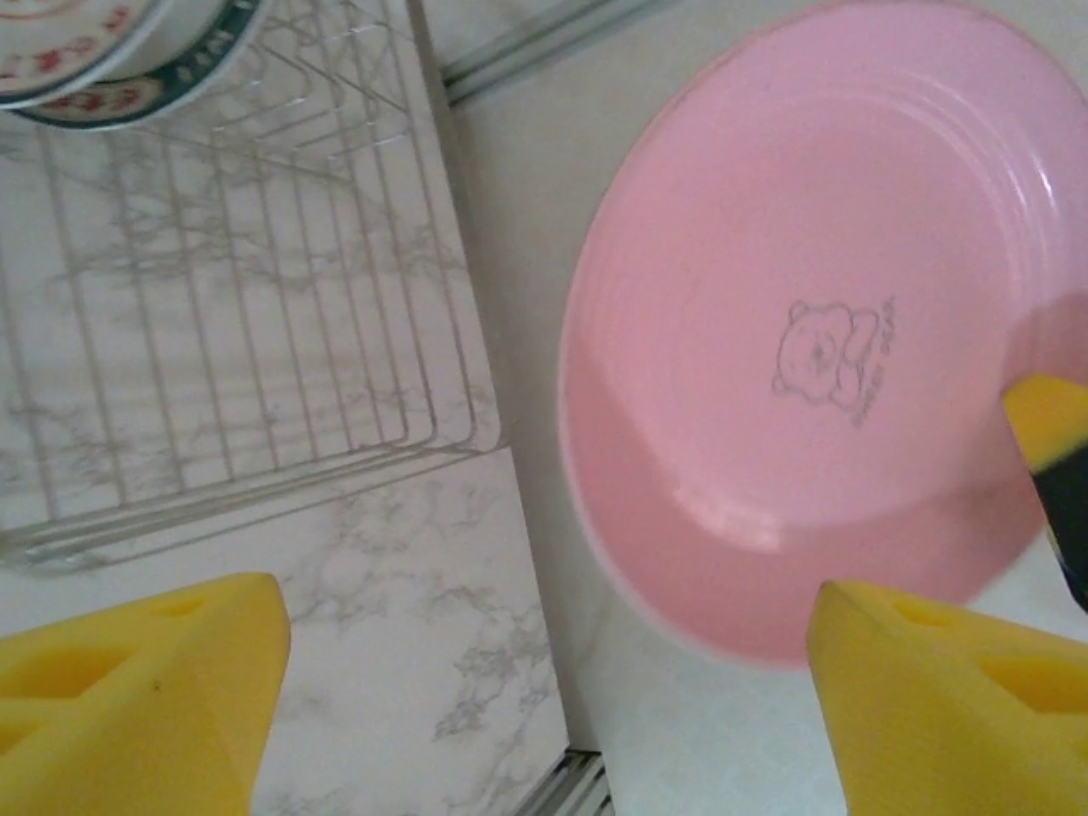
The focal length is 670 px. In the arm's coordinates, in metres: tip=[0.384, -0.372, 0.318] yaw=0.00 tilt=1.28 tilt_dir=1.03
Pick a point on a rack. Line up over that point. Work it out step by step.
Rack: at (240, 327)
Going straight down, the gripper lands: left of the image
Gap right in the image ≈ 0.119 m
Gap up in the image ≈ 0.206 m
Image right, in the arm's axes = (cos(yaw), sin(yaw)) = (cos(0.00), sin(0.00)) = (1.000, 0.000)
Image up, in the arm's axes = (-sin(yaw), cos(yaw)) = (0.000, 1.000)
Move = gap right × image right + gap up × image up = 0.119 × (1.000, 0.000) + 0.206 × (0.000, 1.000) = (0.119, 0.206) m
Goal = tip + move = (0.384, -0.372) + (0.119, 0.206) = (0.503, -0.166) m
Distance to move = √(0.119² + 0.206²) = 0.238 m
Lined up before moving (within 0.02 m)? 0.238 ≥ 0.02, so no
